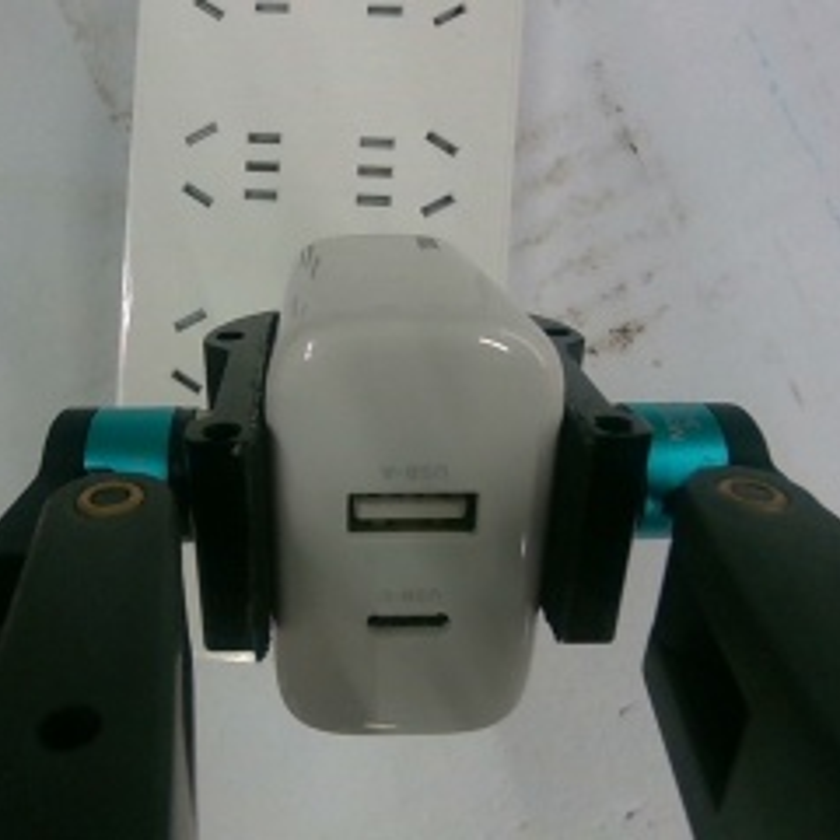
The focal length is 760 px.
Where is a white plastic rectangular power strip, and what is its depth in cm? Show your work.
Position in the image: (327, 106)
Edges: (132, 193), (510, 211)
Size in pixels = sqrt((510 - 132)^2 + (211 - 193)^2) = 378 px
Real size: about 8.4 cm
Distance = focal length * real size / size in pixels = 760 * 8.4 / 378 = 16.9 cm
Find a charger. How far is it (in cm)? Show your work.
Position in the image: (414, 369)
Edges: (274, 484), (547, 484)
Size in pixels = 547 - 274 = 273 px
Real size: about 3.2 cm
Distance = focal length * real size / size in pixels = 760 * 3.2 / 273 = 8.9 cm
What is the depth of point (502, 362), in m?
0.08
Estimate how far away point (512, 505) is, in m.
0.09
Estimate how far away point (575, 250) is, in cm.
19.5
